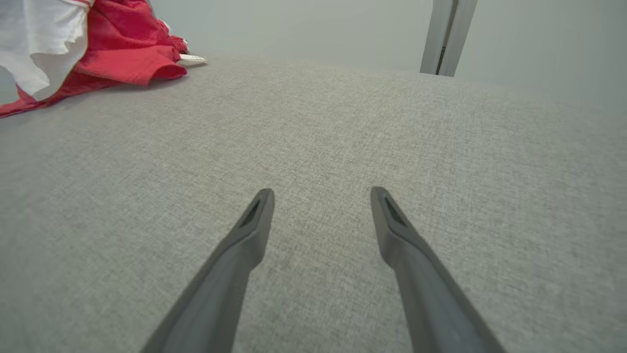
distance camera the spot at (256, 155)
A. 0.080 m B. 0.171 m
B.
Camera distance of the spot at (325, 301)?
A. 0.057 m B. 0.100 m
B.
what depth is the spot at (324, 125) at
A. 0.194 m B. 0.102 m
A.
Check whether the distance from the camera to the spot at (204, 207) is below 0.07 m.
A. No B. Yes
A.
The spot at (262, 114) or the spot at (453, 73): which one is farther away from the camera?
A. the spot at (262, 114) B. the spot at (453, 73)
B.
